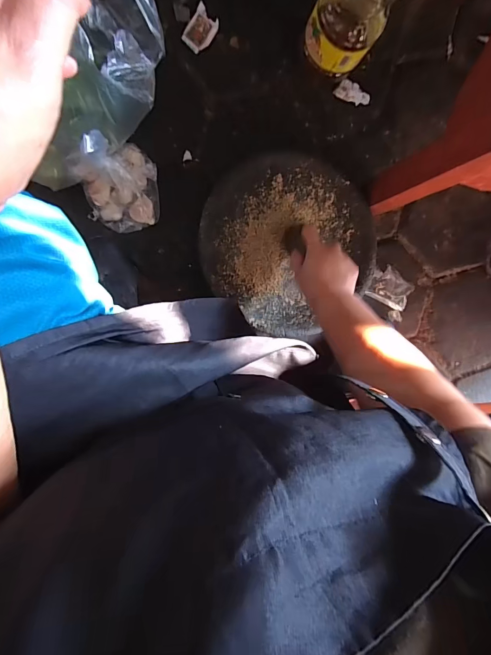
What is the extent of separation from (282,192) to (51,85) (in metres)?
0.504

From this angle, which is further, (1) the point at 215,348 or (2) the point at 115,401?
(1) the point at 215,348

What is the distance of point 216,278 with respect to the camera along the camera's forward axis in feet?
1.874

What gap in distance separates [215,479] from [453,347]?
0.723 m

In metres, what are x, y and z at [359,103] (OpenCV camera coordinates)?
(0.206, -0.406, 0.642)

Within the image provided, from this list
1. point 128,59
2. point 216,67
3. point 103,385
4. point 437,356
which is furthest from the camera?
point 437,356

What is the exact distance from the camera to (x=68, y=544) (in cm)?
15.2

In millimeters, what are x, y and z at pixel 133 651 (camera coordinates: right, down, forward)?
(-36, 104, 117)

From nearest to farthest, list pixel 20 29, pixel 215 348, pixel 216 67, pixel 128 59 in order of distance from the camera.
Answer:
pixel 20 29, pixel 215 348, pixel 128 59, pixel 216 67

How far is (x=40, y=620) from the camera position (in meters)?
0.129

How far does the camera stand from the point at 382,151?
2.176ft

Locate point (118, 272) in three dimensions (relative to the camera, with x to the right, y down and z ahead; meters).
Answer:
(-0.202, -0.087, 0.562)

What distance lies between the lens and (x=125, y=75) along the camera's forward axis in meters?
0.440

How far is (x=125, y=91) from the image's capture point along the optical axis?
435mm

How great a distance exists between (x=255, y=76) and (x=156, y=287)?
0.410 meters

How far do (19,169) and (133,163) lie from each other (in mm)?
486

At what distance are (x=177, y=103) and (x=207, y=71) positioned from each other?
81 mm

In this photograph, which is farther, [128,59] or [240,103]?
[240,103]

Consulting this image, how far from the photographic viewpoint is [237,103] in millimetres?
618

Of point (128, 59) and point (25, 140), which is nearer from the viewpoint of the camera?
point (25, 140)

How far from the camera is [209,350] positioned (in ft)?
1.073

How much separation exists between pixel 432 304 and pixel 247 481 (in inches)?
27.10

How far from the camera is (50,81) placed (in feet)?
0.409
